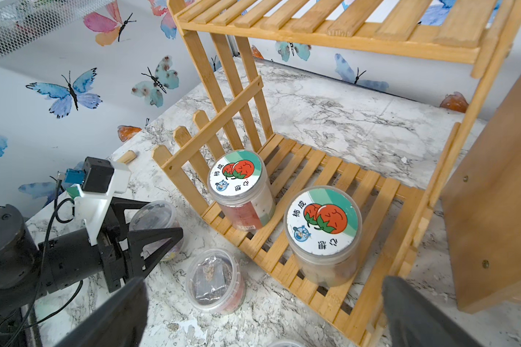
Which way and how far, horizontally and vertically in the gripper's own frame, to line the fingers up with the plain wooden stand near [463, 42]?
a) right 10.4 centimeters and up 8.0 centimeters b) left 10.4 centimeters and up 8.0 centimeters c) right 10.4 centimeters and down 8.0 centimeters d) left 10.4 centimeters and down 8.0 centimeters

a

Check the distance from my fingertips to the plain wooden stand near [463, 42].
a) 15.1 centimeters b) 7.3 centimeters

a

